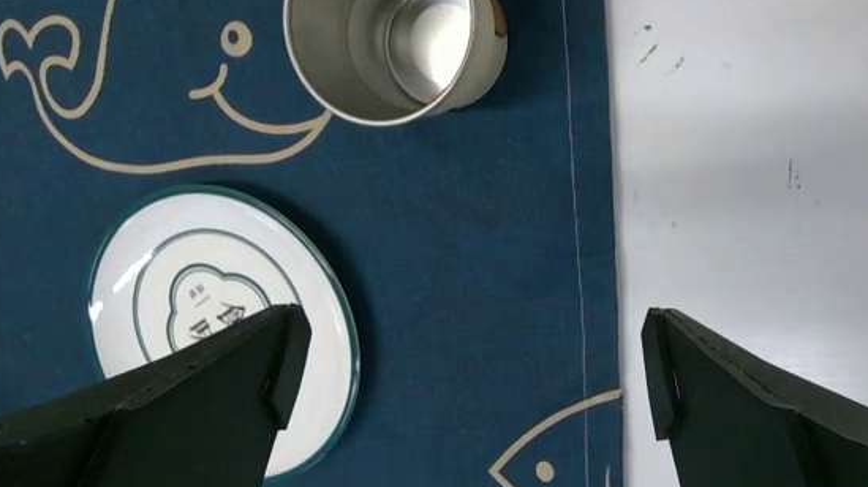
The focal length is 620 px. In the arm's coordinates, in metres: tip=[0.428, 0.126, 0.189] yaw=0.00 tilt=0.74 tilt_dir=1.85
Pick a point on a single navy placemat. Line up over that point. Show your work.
Single navy placemat: at (498, 231)
Where the gripper would land: (570, 226)
Error right in the picture ≈ -0.037 m
Error up in the picture ≈ -0.004 m
Picture right, in the arm's axes = (cos(yaw), sin(yaw)) = (cos(0.00), sin(0.00)) = (1.000, 0.000)
Picture up, in the arm's axes = (-sin(yaw), cos(yaw)) = (0.000, 1.000)
Move = error right * picture right + error up * picture up = -0.037 * (1.000, 0.000) + (-0.004) * (0.000, 1.000) = (-0.037, -0.004) m
Goal = tip + move = (0.428, 0.126) + (-0.037, -0.004) = (0.391, 0.122) m
Length of the move = sqrt((-0.037)^2 + (-0.004)^2) = 0.037 m
Lined up to begin with (within 0.02 m)? 0.037 >= 0.02, so no
